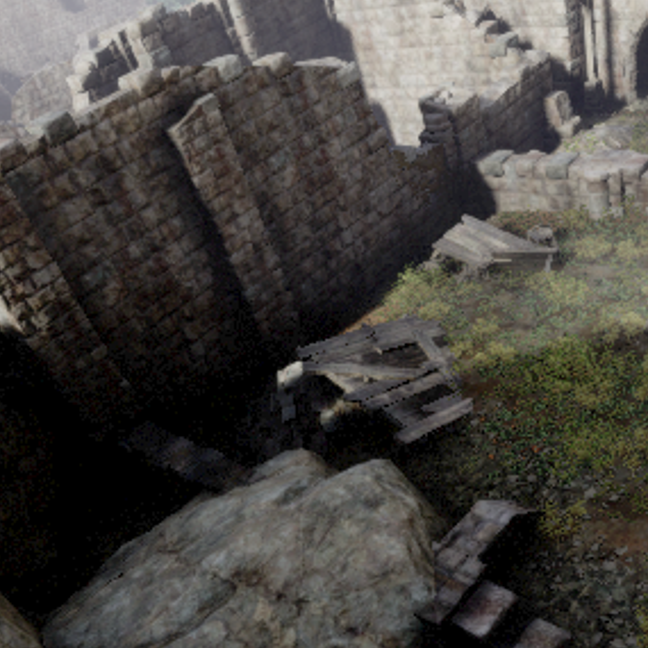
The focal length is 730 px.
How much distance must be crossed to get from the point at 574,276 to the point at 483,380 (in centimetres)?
475

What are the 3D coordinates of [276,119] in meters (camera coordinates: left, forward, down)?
(1.05, 19.36, -4.82)

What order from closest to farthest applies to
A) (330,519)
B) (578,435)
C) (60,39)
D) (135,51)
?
(330,519), (578,435), (135,51), (60,39)

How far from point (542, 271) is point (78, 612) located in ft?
45.5

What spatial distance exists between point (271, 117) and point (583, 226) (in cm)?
928

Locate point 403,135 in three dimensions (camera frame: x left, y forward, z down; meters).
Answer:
(-3.57, 32.61, -7.65)

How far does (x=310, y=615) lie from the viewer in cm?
1028

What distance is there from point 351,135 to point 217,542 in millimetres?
12824

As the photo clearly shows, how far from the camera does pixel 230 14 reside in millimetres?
28809

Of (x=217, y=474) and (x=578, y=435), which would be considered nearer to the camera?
(x=578, y=435)

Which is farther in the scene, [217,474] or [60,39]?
[60,39]

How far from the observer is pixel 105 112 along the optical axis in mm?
16380

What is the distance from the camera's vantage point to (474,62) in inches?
1115

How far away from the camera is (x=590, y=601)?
1014cm

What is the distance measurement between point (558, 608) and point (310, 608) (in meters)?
3.77

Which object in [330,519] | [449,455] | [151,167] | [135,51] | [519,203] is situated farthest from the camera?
[135,51]

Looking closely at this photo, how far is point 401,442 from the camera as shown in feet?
47.0

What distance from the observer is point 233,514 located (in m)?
12.7

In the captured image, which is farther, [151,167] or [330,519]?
[151,167]

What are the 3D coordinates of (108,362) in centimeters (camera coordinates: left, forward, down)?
(472, 1678, 102)

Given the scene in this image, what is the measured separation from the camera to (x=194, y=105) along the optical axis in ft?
57.5

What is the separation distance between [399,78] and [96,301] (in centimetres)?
1888

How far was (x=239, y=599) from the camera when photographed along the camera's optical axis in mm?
10765
